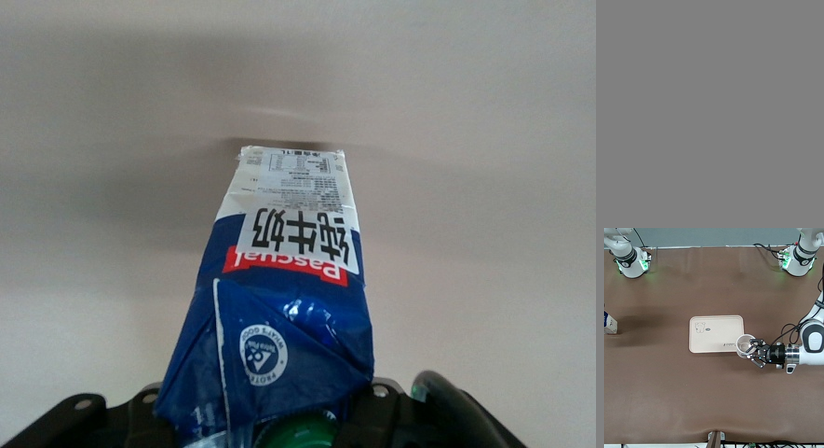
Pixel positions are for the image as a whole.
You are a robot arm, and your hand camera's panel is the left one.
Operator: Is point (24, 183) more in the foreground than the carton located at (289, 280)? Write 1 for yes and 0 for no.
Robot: 0
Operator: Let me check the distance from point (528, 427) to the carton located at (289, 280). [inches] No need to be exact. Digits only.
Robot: 25
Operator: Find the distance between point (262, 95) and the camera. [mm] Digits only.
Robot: 273
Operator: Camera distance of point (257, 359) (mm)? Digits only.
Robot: 99
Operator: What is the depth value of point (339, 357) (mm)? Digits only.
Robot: 105
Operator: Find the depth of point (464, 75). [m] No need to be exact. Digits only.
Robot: 0.27
